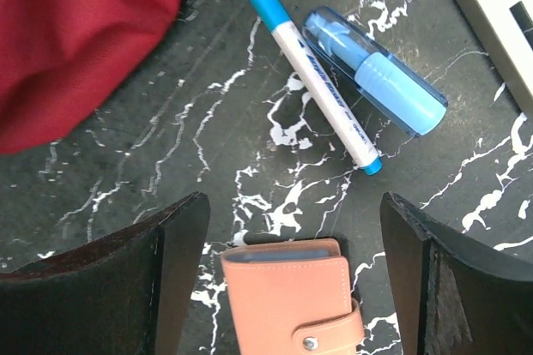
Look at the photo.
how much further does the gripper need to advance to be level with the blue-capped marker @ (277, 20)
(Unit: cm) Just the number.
9.1
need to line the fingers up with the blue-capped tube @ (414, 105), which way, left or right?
right
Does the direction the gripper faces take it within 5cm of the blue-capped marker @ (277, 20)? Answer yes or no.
Yes.
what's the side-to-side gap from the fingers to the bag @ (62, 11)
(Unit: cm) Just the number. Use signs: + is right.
-8.7
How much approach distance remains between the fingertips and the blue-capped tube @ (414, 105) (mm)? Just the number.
54
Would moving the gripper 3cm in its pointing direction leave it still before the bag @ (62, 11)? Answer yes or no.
Yes.
